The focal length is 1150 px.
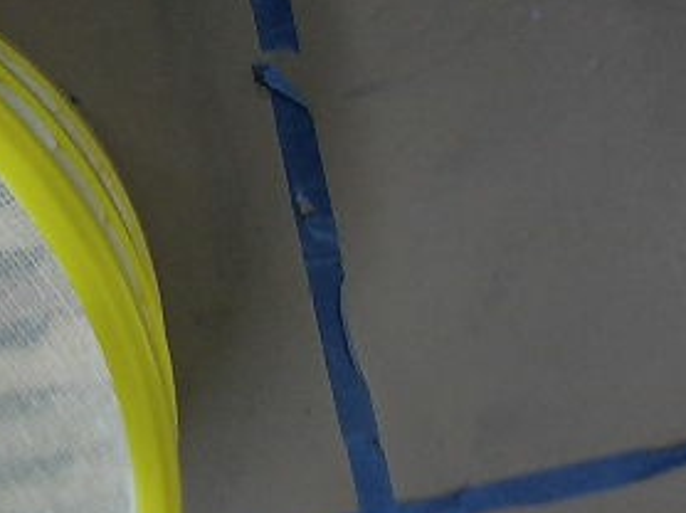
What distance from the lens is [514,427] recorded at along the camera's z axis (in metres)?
0.328

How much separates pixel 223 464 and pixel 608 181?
129mm

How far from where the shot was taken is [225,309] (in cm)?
30.8

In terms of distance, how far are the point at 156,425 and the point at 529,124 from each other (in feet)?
0.526

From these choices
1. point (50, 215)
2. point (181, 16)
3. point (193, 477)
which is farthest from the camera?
point (193, 477)

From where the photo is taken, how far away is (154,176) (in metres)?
0.298

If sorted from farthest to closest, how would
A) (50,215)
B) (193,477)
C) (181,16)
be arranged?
(193,477) > (181,16) > (50,215)

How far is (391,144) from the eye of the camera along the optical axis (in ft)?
1.007

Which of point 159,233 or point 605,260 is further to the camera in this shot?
point 605,260

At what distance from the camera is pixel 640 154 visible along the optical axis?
0.319 m

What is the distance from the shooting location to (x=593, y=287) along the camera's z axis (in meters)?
0.324

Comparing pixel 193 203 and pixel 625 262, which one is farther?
pixel 625 262

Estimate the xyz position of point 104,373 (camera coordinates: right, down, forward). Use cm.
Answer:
(-4.6, 2.3, 21.8)

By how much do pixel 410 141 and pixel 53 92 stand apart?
95 millimetres

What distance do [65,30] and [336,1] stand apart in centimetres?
7.1

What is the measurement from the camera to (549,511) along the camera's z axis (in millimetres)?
334

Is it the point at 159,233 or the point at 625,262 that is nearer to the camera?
the point at 159,233

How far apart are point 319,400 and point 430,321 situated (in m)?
0.037

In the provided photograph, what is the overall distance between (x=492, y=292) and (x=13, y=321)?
14.7cm

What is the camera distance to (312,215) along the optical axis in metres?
0.307

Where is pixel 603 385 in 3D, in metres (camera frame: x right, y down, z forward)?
(0.070, 0.035, 0.329)

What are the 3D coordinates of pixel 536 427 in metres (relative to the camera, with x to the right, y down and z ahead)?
(0.052, 0.047, 0.329)

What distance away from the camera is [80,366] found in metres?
0.217
